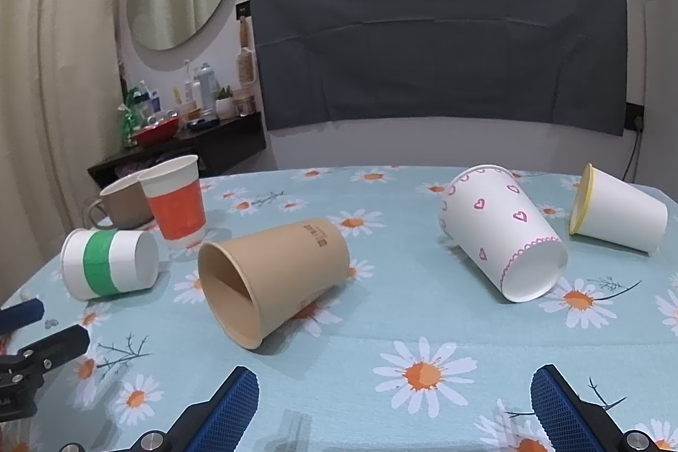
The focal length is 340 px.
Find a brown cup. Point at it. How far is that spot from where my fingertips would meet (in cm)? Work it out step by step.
Where the fingertips would meet: pixel (393, 368), depth ≈ 12.9 cm
Brown cup: pixel (275, 283), depth ≈ 18.2 cm
Forward = object depth - fingertip depth = 18.2 - 12.9 = 5.3 cm
Right of the fingertips ≈ -6.5 cm
Down from the fingertips ≈ -3.2 cm
Total distance = √(forward² + right² + down²) = √(5.3² + (-6.5)² + (-3.2)²) = 9.0 cm
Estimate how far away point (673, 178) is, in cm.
63.7
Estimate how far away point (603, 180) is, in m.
0.26
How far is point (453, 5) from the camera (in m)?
0.72
